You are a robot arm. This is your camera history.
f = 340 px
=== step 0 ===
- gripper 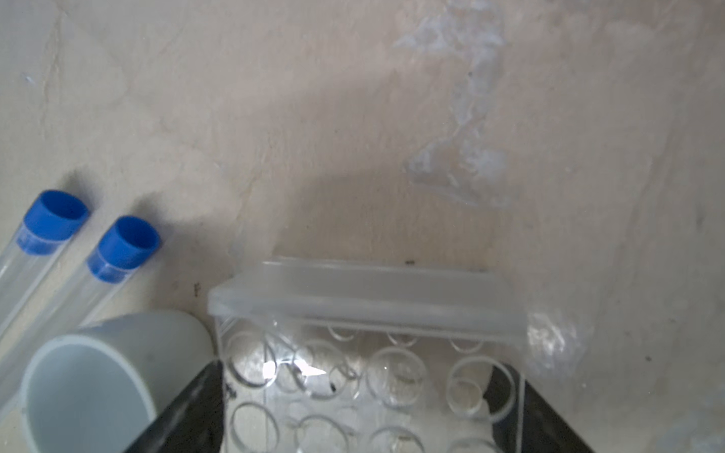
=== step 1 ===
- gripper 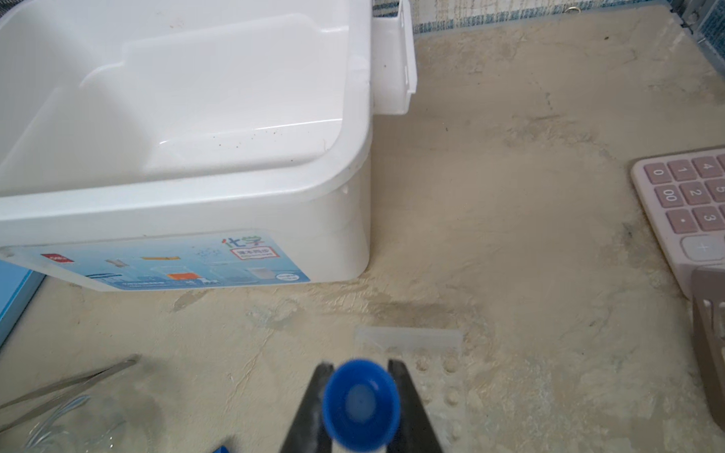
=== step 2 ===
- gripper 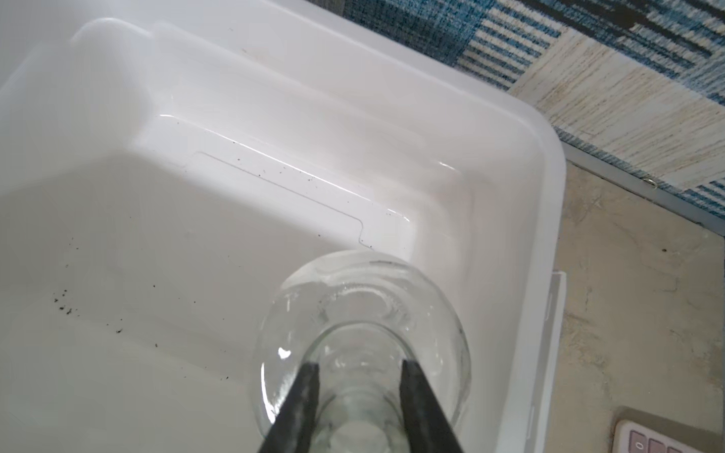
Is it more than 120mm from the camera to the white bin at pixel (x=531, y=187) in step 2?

Yes

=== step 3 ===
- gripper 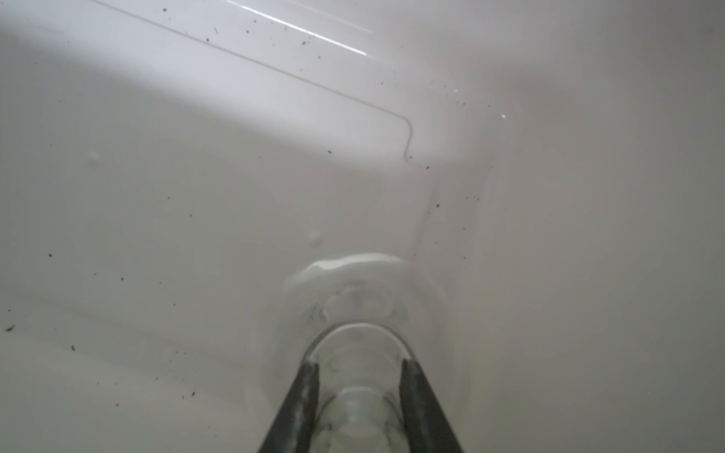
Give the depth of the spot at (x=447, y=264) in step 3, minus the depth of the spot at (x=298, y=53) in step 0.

73mm

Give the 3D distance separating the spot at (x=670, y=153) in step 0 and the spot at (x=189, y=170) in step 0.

Around 152mm

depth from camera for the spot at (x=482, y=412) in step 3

Around 193mm

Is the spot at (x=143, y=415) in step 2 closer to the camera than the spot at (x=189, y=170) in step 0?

No

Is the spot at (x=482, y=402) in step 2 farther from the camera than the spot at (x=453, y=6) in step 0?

Yes

